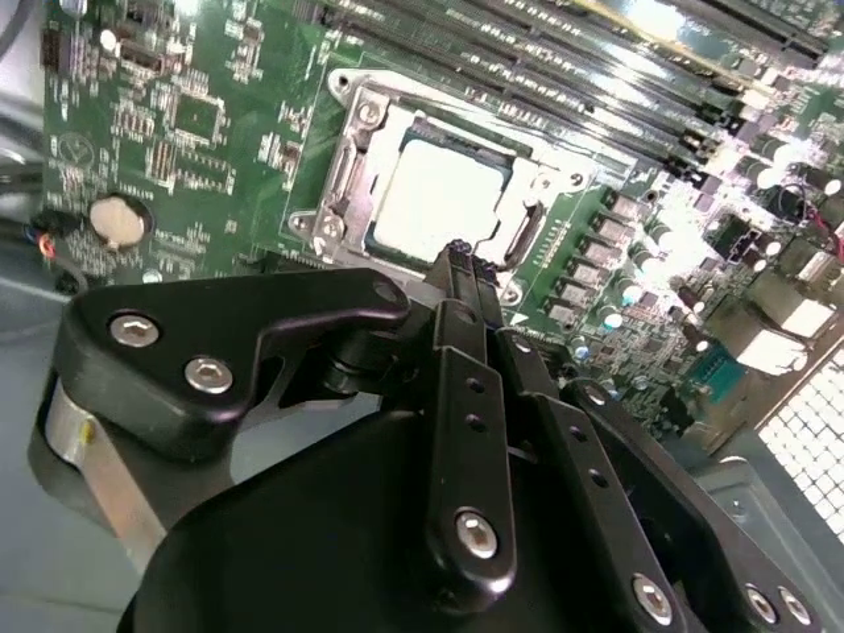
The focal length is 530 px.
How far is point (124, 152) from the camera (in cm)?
19.3
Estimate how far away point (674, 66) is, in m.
0.178
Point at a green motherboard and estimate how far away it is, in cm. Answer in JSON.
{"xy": [201, 112], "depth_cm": 18.6}
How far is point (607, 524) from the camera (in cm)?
7.3
